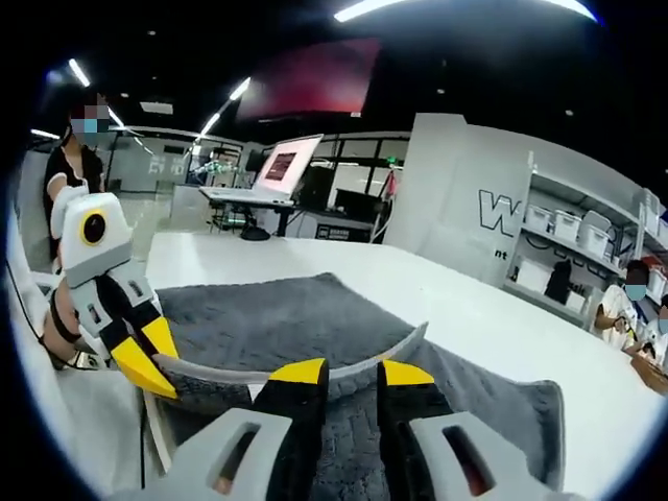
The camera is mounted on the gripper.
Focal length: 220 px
Which is closest to the camera between point column 222, row 246 and point column 458, row 238? Answer in a sentence.

Pretty sure it's point column 222, row 246.

How far is point column 210, row 239 to point column 260, row 185? Round it. Tell me briefly.

Roughly 38 cm.

Depth reading at point column 471, row 137? Round it. Answer in a sentence.

It's about 219 cm away.

Are the camera and point column 496, row 238 separated by more than 300 cm?

no

what depth is point column 407, row 390 at
Round it. Tell me briefly.

Depth: 7 cm.

